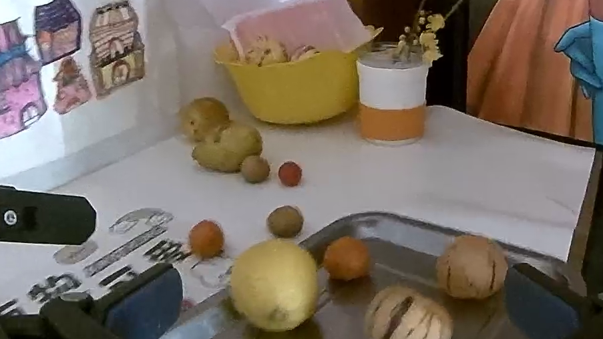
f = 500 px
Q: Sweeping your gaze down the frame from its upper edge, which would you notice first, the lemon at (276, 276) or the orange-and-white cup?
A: the orange-and-white cup
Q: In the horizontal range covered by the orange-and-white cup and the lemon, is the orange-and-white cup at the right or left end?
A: right
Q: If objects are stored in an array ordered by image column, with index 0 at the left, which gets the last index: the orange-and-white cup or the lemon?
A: the orange-and-white cup
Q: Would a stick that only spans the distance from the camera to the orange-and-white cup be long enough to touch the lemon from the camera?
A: yes
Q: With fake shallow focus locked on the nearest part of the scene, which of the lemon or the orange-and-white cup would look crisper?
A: the lemon
